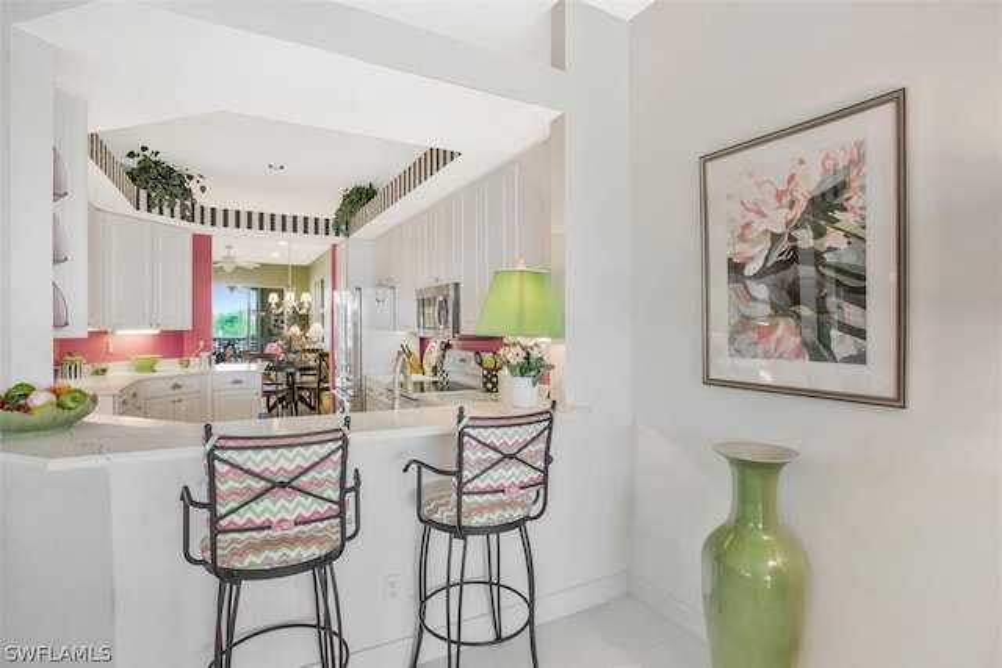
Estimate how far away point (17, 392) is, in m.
1.607
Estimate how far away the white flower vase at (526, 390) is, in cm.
231.2
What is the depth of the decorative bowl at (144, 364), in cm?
458.6
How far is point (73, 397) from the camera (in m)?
1.703
